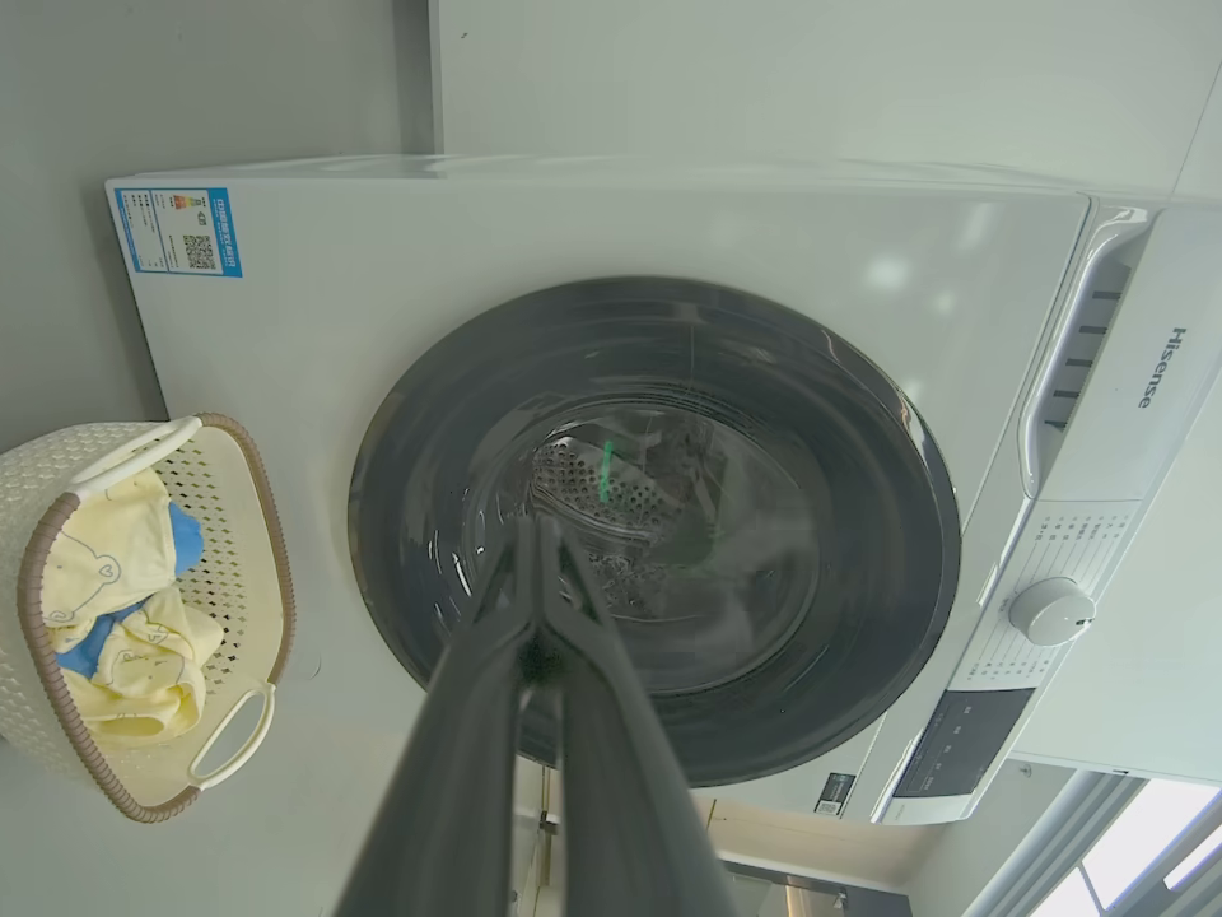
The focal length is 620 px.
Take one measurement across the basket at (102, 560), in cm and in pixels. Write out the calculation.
Actual span ≈ 31.5 cm
Edges: (47, 434), (204, 788)
Apparent span = sqrt((204 - 47)^2 + (788 - 434)^2) = 387 px
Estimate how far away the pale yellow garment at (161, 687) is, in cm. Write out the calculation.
Actual span ≈ 10.7 cm
Edges: (113, 628), (193, 726)
Apparent span = sqrt((193 - 113)^2 + (726 - 628)^2) = 127 px
Depth = focal length * actual span / apparent span = 620 * 10.7 / 127 = 52.2 cm
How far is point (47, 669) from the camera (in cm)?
35.4
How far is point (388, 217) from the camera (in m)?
0.457
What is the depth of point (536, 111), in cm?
99.5
